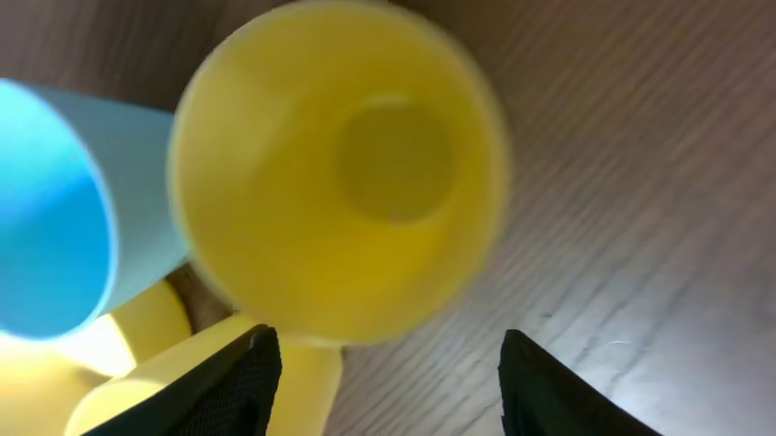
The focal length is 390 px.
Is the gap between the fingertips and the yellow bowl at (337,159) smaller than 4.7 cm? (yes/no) No
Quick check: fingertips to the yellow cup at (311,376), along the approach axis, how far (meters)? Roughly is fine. 0.04 m
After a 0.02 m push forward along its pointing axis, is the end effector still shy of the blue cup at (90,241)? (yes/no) Yes
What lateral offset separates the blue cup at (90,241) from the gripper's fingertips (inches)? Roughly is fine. Left: 4 in
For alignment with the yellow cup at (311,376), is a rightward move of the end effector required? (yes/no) No
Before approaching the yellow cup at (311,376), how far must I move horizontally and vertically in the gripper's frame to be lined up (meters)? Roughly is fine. Left: 0.03 m; down: 0.05 m
